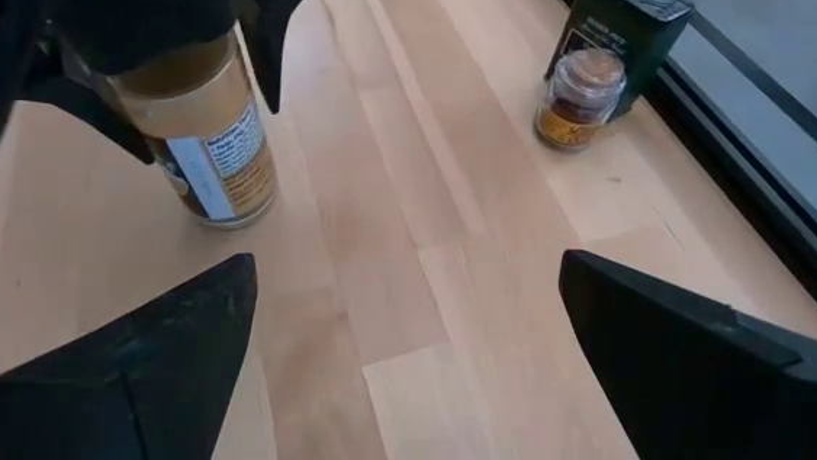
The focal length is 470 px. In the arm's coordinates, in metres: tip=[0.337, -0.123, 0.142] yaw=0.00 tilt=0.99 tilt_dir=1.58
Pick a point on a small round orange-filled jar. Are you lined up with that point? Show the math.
Small round orange-filled jar: at (578, 100)
Spot straight below the gripper: (385, 414)
Error right in the picture ≈ 0.115 m
Error up in the picture ≈ 0.160 m
Picture right, in the arm's axes = (cos(yaw), sin(yaw)) = (cos(0.00), sin(0.00)) = (1.000, 0.000)
Picture up, in the arm's axes = (-sin(yaw), cos(yaw)) = (0.000, 1.000)
Move = error right × picture right + error up × picture up = 0.115 × (1.000, 0.000) + 0.160 × (0.000, 1.000) = (0.115, 0.160) m
Goal = tip + move = (0.337, -0.123) + (0.115, 0.160) = (0.452, 0.037) m
Distance to move = √(0.115² + 0.160²) = 0.197 m
Lined up (within 0.02 m)? 0.197 ≥ 0.02, so no
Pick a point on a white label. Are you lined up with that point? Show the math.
White label: at (203, 177)
Spot straight below the gripper: (385, 414)
Error right in the picture ≈ -0.090 m
Error up in the picture ≈ 0.098 m
Picture right, in the arm's axes = (cos(yaw), sin(yaw)) = (cos(0.00), sin(0.00)) = (1.000, 0.000)
Picture up, in the arm's axes = (-sin(yaw), cos(yaw)) = (0.000, 1.000)
Move = error right × picture right + error up × picture up = -0.090 × (1.000, 0.000) + 0.098 × (0.000, 1.000) = (-0.090, 0.098) m
Goal = tip + move = (0.337, -0.123) + (-0.090, 0.098) = (0.247, -0.025) m
Distance to move = √((-0.090)² + 0.098²) = 0.133 m
Lined up (within 0.02 m)? 0.133 ≥ 0.02, so no
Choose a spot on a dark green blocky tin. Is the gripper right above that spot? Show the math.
Dark green blocky tin: at (626, 21)
Spot straight below the gripper: (385, 414)
Error right in the picture ≈ 0.139 m
Error up in the picture ≈ 0.190 m
Picture right, in the arm's axes = (cos(yaw), sin(yaw)) = (cos(0.00), sin(0.00)) = (1.000, 0.000)
Picture up, in the arm's axes = (-sin(yaw), cos(yaw)) = (0.000, 1.000)
Move = error right × picture right + error up × picture up = 0.139 × (1.000, 0.000) + 0.190 × (0.000, 1.000) = (0.139, 0.190) m
Goal = tip + move = (0.337, -0.123) + (0.139, 0.190) = (0.476, 0.067) m
Distance to move = √(0.139² + 0.190²) = 0.235 m
Lined up (within 0.02 m)? 0.235 ≥ 0.02, so no
